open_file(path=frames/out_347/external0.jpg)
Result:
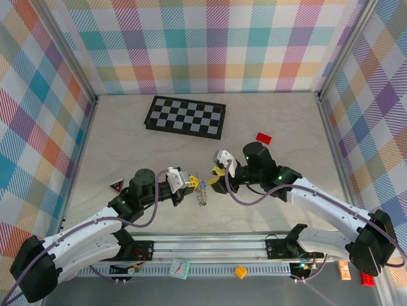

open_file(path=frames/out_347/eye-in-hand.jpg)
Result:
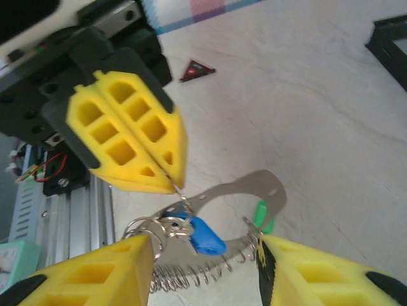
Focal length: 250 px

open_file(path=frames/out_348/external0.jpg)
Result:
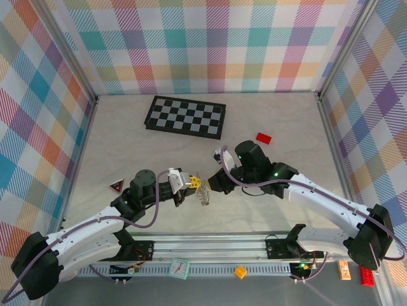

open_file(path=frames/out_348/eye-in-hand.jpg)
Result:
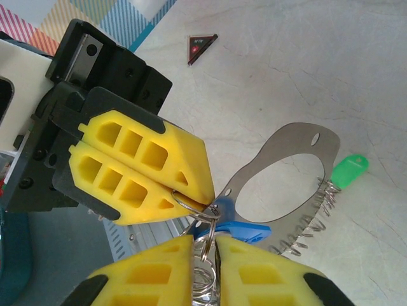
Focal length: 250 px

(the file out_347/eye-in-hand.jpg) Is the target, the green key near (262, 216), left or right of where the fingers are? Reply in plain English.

The lateral correction needed for the green key near (262, 216) is to the right.

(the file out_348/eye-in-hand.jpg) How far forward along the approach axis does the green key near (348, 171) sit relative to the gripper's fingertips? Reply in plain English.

Moving straight along its axis, the tool tip reaches the level of the green key near (348, 171) after 6 inches.

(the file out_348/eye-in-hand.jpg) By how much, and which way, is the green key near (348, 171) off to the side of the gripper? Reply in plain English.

Taken left-right from the claw, the green key near (348, 171) is located 6 inches to the right.

